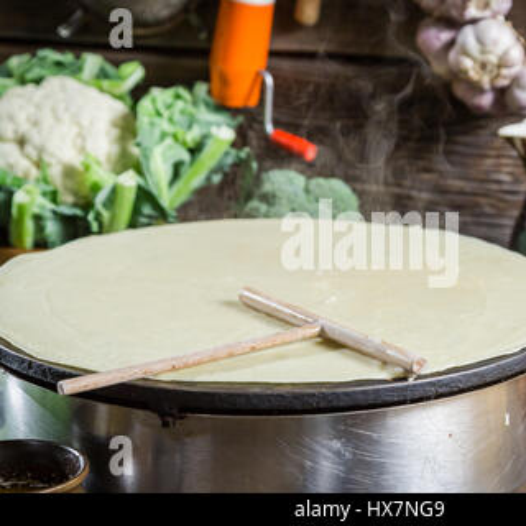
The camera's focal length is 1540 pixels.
Operator: depth of the broccoli floret seen at (x=298, y=194)
Options: 2.80 m | 1.35 m
Robot: 1.35 m
